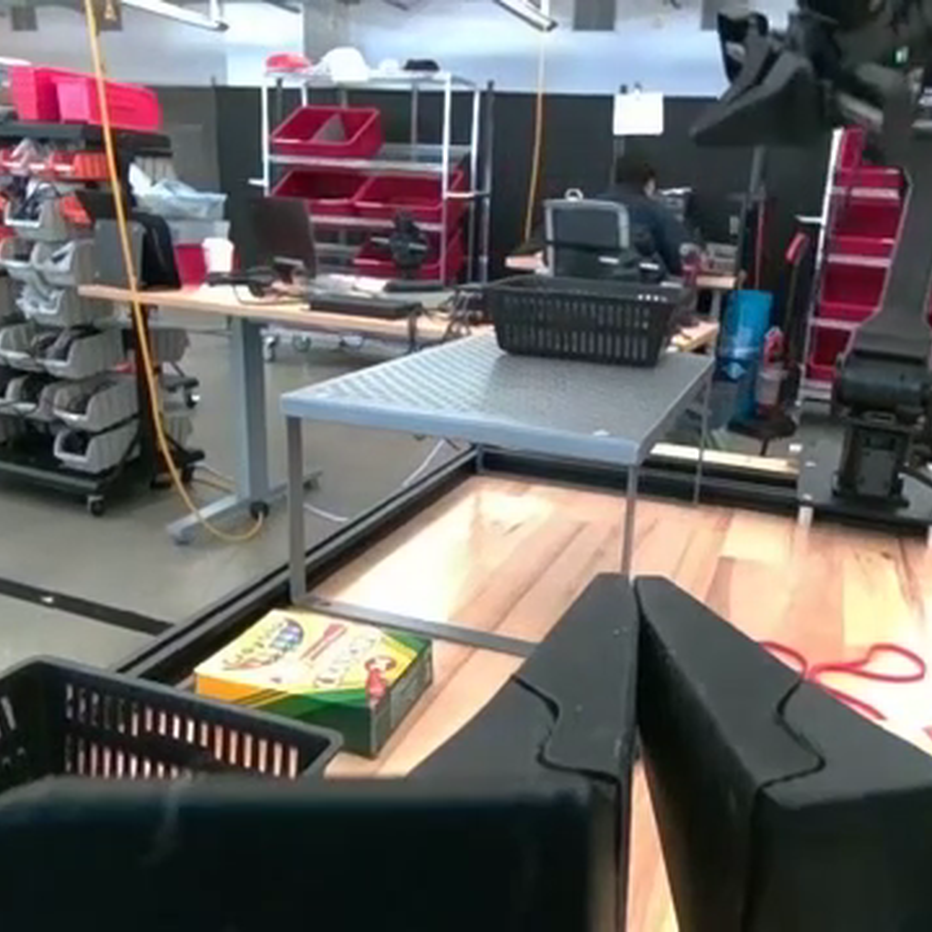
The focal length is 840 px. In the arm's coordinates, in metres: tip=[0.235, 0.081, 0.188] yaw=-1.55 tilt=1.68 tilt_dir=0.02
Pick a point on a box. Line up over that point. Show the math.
Box: pixel (324, 671)
Going straight down, the gripper lands: below the picture
Error right in the picture ≈ -0.121 m
Error up in the picture ≈ 0.274 m
Picture right, in the arm's axes = (cos(yaw), sin(yaw)) = (cos(-1.55), sin(-1.55)) = (0.021, -1.000)
Picture up, in the arm's axes = (-sin(yaw), cos(yaw)) = (1.000, 0.021)
Move = error right · picture right + error up · picture up = -0.121 · (0.021, -1.000) + 0.274 · (1.000, 0.021) = (0.271, 0.127) m
Goal = tip + move = (0.235, 0.081) + (0.271, 0.127) = (0.506, 0.208) m
Length of the move = √(0.271² + 0.127²) = 0.299 m
Lined up already (within 0.02 m)? 0.299 ≥ 0.02, so no
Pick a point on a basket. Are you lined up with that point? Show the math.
Basket: pixel (60, 721)
Going straight down, the gripper lands: below the picture
Error right in the picture ≈ -0.218 m
Error up in the picture ≈ 0.216 m
Picture right, in the arm's axes = (cos(yaw), sin(yaw)) = (cos(-1.55), sin(-1.55)) = (0.021, -1.000)
Picture up, in the arm's axes = (-sin(yaw), cos(yaw)) = (1.000, 0.021)
Move = error right · picture right + error up · picture up = -0.218 · (0.021, -1.000) + 0.216 · (1.000, 0.021) = (0.211, 0.223) m
Goal = tip + move = (0.235, 0.081) + (0.211, 0.223) = (0.446, 0.304) m
Length of the move = √(0.211² + 0.223²) = 0.307 m
Lined up (within 0.02 m)? 0.307 ≥ 0.02, so no
